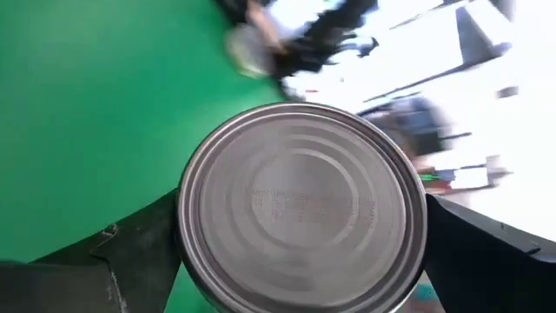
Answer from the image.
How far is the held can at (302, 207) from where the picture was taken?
About 9.4cm from the camera.

